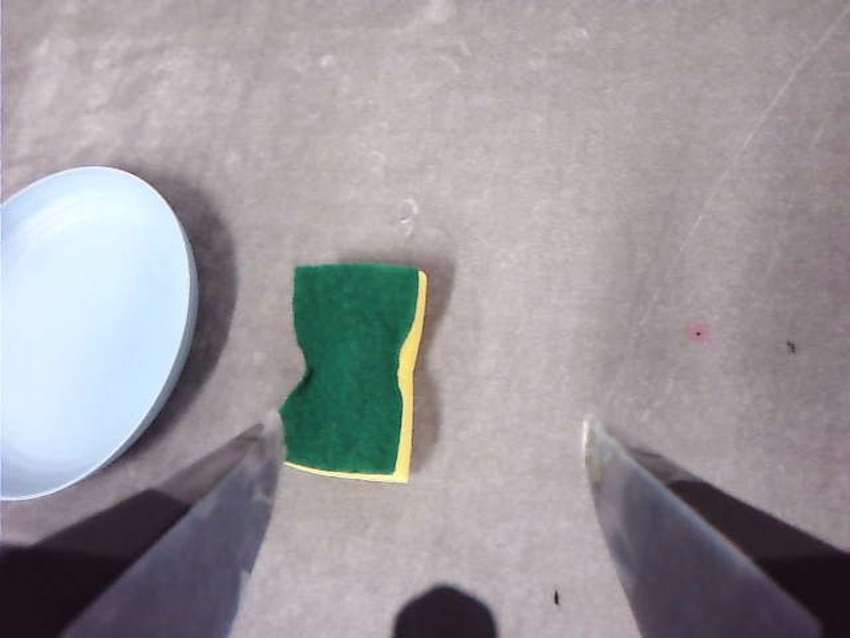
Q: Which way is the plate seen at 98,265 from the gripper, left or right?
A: left
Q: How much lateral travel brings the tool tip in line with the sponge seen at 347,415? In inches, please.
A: 1.6 inches to the left
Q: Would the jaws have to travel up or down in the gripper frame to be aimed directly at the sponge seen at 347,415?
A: down
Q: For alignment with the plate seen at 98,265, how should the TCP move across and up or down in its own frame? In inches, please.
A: 8.3 inches to the left, then 1.3 inches down
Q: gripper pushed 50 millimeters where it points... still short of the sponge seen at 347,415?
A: yes
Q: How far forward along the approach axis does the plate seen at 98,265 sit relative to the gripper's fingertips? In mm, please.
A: ~249 millimeters
